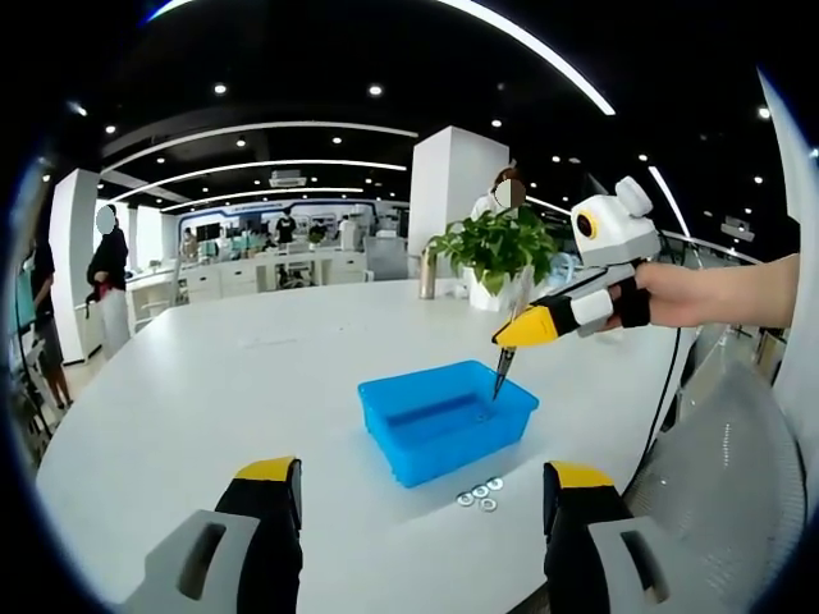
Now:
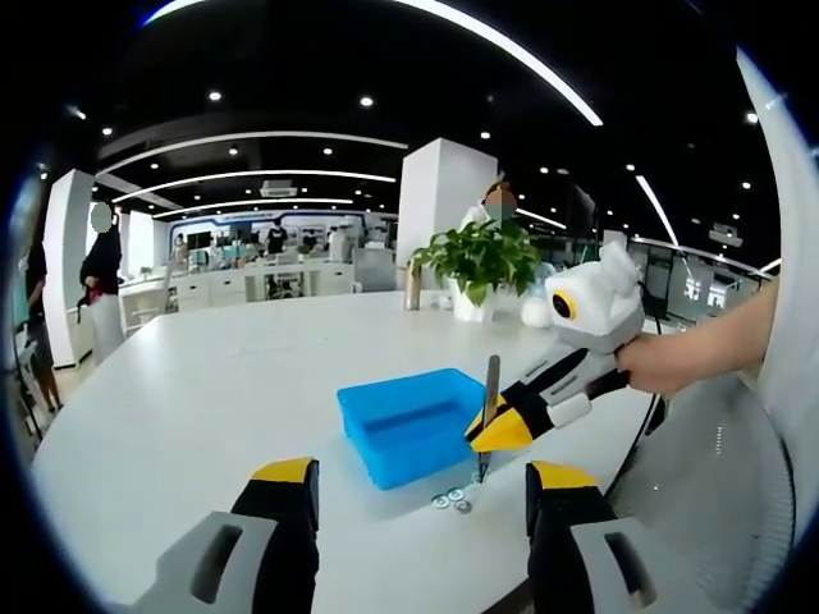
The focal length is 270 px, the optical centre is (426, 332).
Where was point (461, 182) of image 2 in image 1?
[472, 170]
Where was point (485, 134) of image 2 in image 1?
[497, 123]
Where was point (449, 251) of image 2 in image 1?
[465, 239]
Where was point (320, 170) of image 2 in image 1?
[329, 160]
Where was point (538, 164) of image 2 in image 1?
[550, 153]
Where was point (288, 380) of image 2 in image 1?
[304, 372]
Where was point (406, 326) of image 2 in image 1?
[422, 316]
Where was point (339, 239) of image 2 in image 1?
[351, 228]
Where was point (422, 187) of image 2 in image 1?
[433, 175]
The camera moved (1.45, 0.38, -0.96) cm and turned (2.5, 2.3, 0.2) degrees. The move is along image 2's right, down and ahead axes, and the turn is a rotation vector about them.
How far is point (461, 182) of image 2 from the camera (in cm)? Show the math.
In image 1: (472, 170)
Lens distortion: too large to triangulate
Estimated depth ≈ 285.4 cm
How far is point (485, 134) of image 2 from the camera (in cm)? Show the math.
In image 1: (497, 123)
Lens distortion: too large to triangulate
Estimated depth ≈ 255.6 cm
